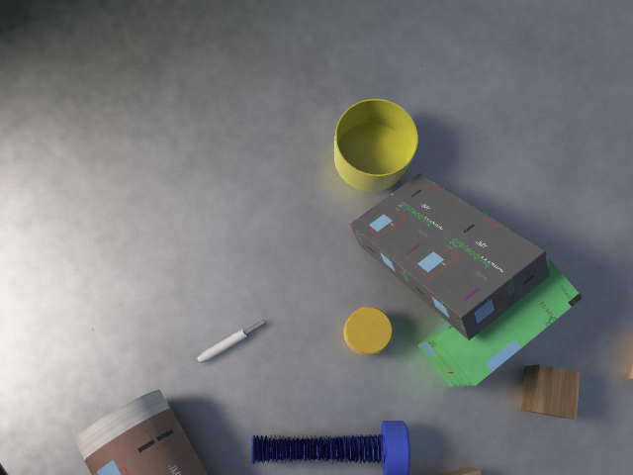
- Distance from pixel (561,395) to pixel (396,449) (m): 0.124
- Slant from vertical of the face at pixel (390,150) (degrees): 90
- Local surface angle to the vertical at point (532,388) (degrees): 1
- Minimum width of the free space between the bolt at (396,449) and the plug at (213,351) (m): 0.064
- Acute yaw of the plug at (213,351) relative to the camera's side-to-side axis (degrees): 31
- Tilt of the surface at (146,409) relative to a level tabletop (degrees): 47
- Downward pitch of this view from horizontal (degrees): 76
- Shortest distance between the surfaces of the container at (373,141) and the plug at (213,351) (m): 0.128
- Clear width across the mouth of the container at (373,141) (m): 0.061
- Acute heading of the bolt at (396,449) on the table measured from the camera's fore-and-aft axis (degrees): 85
